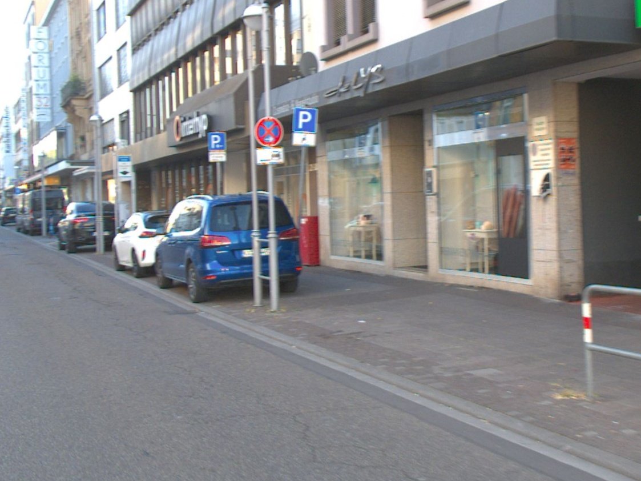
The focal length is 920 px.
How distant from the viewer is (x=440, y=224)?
16.1 m

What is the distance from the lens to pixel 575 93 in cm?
1282

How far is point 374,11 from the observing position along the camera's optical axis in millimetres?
18671

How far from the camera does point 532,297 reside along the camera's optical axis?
12.8 meters

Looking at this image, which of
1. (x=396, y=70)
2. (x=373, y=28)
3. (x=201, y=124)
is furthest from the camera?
(x=201, y=124)

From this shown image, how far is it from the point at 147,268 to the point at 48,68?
201ft

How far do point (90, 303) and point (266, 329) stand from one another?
500 centimetres

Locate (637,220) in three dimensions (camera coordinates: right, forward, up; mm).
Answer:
(4656, 13304, 270)

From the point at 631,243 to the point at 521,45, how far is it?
12.7 ft

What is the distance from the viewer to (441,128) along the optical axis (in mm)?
16057

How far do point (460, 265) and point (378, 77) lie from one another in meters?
3.34

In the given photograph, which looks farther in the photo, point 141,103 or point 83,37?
point 83,37

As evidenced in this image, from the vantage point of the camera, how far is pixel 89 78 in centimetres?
5726

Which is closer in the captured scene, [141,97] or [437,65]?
[437,65]

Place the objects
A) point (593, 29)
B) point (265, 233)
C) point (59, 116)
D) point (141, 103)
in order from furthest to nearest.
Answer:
point (59, 116) > point (141, 103) > point (265, 233) > point (593, 29)

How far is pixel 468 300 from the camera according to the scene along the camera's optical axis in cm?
1311

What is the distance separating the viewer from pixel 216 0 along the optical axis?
29.5 metres

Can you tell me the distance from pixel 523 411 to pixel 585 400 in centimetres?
55

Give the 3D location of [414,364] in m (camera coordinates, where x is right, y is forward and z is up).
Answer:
(0.91, 8.84, -1.13)

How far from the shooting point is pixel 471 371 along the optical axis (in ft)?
27.3

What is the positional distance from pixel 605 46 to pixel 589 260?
3073 millimetres

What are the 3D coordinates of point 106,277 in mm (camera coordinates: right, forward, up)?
(-4795, 21093, -787)
